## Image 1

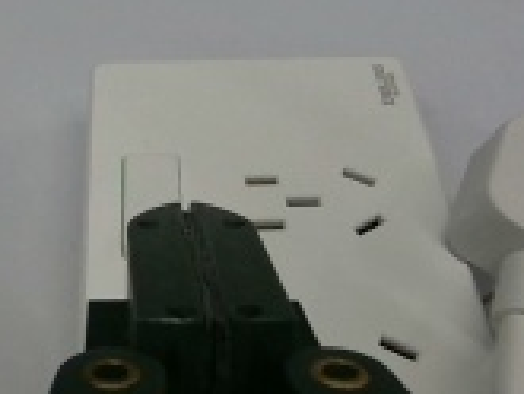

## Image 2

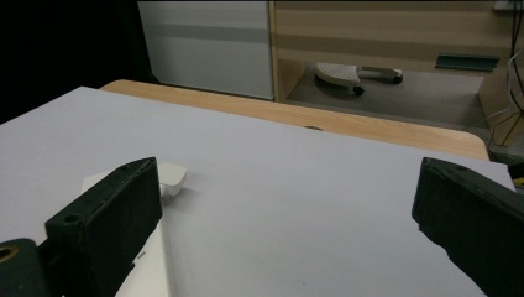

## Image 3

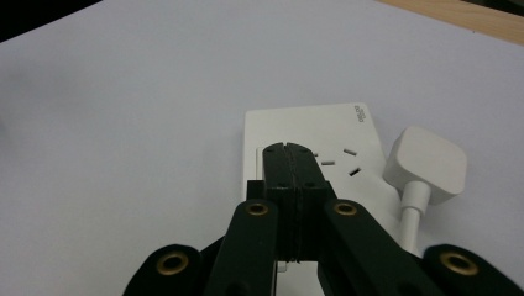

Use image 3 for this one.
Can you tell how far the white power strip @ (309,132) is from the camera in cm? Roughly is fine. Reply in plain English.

The distance from the camera to the white power strip @ (309,132) comes out to 17 cm.

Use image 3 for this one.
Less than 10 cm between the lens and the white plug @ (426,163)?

No.

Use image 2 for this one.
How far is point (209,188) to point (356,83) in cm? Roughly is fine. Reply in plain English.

The direct distance between point (209,188) and point (356,83) works out to 161 cm.

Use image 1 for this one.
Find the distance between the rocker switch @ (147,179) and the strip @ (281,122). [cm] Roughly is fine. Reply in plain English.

Straight-line distance, the rocker switch @ (147,179) to the strip @ (281,122): 4 cm.

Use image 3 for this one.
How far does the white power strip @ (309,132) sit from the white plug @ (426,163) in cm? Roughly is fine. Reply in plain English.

In the real scene, the white plug @ (426,163) and the white power strip @ (309,132) are separated by 7 cm, point to point.

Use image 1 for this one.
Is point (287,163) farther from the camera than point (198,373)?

Yes.

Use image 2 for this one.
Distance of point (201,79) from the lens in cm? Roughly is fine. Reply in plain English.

The distance between the lens and point (201,79) is 169 cm.

